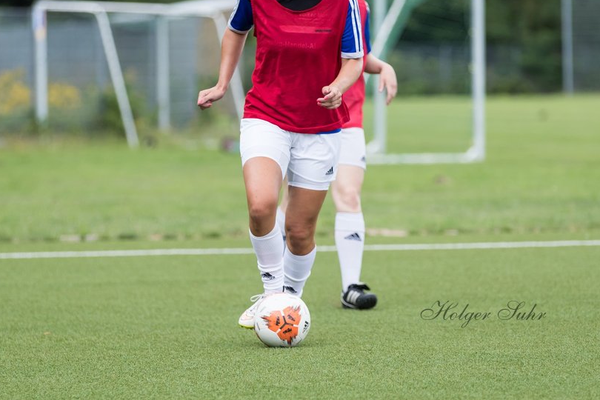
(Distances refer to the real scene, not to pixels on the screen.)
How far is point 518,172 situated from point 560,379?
2452 centimetres

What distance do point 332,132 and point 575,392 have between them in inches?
122

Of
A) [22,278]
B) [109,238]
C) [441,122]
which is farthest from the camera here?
[441,122]

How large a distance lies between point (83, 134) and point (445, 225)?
85.2 feet

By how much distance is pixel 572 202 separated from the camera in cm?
2651

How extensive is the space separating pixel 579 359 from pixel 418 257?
8.08 meters

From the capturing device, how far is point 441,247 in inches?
793

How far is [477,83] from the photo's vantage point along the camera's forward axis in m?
38.2

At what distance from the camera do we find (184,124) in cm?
5162

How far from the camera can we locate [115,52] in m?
49.5

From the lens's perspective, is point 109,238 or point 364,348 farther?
point 109,238

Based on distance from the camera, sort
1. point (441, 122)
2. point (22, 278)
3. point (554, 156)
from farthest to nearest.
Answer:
point (441, 122) → point (554, 156) → point (22, 278)

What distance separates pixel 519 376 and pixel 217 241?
11.1 meters

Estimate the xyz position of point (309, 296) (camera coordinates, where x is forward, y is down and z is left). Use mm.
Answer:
(15373, 631, -60)

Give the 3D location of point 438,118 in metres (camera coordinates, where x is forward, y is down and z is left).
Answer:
(63.57, -2.19, -3.73)

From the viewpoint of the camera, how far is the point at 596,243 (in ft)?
66.2

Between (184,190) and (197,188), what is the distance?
54cm

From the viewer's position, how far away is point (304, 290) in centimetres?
1595

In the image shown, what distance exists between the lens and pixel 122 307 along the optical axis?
575 inches

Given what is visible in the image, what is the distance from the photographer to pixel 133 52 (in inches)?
1982

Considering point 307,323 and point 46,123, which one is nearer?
point 307,323

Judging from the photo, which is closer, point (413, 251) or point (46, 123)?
point (413, 251)

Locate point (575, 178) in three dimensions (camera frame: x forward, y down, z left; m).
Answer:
(32.50, -0.29, -3.80)
